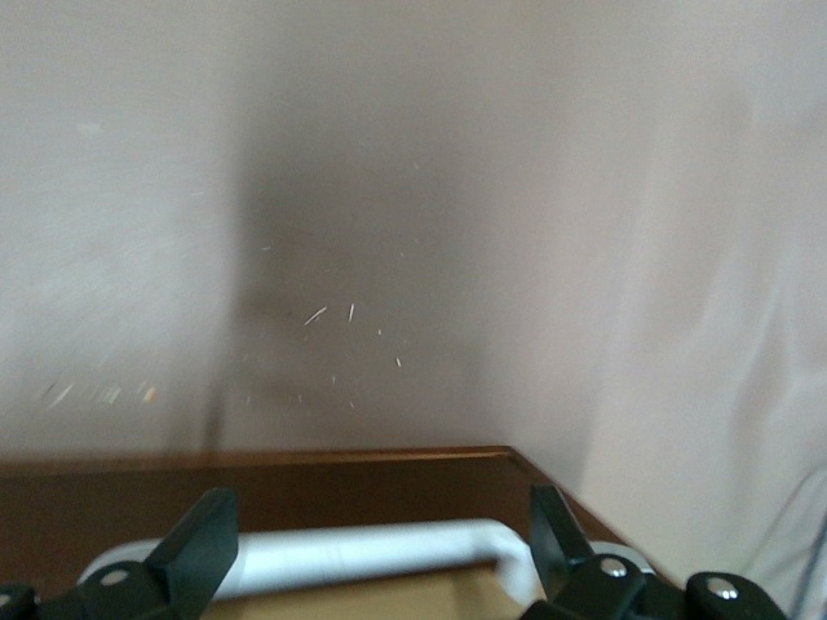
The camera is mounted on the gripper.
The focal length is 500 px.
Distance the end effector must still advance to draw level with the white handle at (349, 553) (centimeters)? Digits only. 2.4
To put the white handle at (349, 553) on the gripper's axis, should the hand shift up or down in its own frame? down
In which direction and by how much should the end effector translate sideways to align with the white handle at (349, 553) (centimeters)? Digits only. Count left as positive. 1.6
